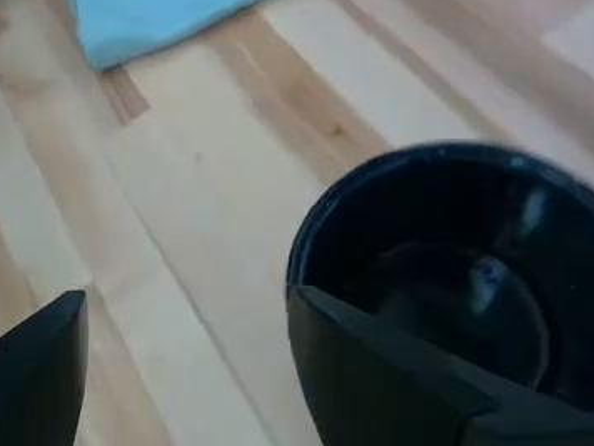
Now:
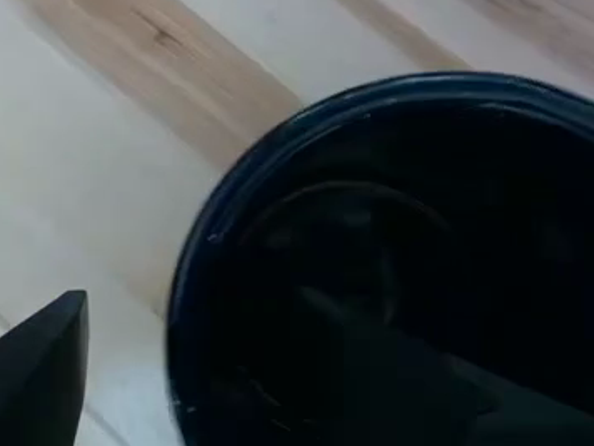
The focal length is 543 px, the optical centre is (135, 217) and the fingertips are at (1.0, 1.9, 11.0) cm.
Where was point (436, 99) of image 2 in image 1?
[469, 160]
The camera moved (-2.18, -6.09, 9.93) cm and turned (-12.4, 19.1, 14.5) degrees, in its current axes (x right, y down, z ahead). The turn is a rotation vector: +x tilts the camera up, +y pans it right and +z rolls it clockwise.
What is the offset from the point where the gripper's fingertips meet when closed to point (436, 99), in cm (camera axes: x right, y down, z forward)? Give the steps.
In image 1: (469, 160)
Lens distortion: small
Corrected for the turn = (469, 160) rotated by (12.4, -19.1, -14.5) degrees = (232, -4)
Parallax in x = 232 - 436 = -204 px
Pixels from centre = 232 - 135 = 97 px
Depth = (focal length * move right - pixels from centre * move ahead) / parallax = (543 * (-2.18) - 97 * 9.93) / (-204) = (-1183.74 - 963.21) / (-204) = -2146.95 / (-204) = 10.5 cm
Right of the camera = (x - centre x) * depth / focal length = (436 - 135) * 10.5 / 543 = 5.8 cm
Down from the camera = (y - centre y) * depth / focal length = (99 - 217) * 10.5 / 543 = -2.3 cm
Offset = (right, down, depth) - fingertips = (5.8, -2.3, 10.5) - (1.0, 1.9, 11.0) = (4.8, -4.2, -0.5) cm
If I closed now, would that point be between the fingertips? no
